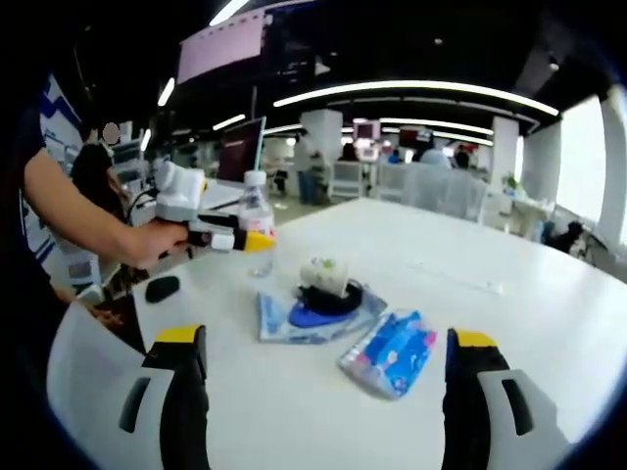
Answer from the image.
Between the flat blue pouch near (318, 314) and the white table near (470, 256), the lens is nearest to the flat blue pouch.
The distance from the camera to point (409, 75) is two hundred eighty centimetres.
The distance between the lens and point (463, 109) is three hundred sixty-five centimetres.
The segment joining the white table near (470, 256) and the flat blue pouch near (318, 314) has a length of fifty-one centimetres.
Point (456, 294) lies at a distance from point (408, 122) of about five hundred ninety-six centimetres.
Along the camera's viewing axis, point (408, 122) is four hundred eighty-four centimetres out.
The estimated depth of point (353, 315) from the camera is thirty-three centimetres.
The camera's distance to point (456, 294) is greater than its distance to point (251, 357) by twelve centimetres.
